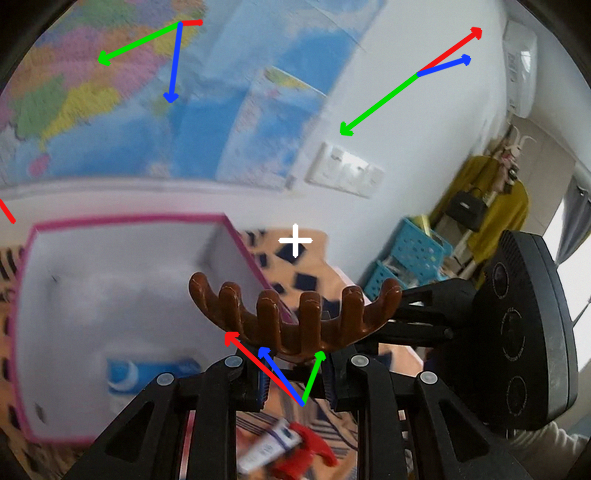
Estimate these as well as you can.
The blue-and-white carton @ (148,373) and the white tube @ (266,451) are 15.1 centimeters apart.
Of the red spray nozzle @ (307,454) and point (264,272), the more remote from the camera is point (264,272).
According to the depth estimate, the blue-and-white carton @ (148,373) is 17.7 centimeters from the camera.
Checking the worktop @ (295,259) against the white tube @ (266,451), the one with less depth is the white tube.
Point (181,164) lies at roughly 26.2 centimeters from the camera.
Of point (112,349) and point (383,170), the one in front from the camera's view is point (112,349).
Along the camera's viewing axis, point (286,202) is 43.3 centimeters out.
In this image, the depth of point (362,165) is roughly 47.4 centimeters.
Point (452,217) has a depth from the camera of 95.6 centimeters.
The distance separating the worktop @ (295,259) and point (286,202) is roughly 12.9 centimeters.
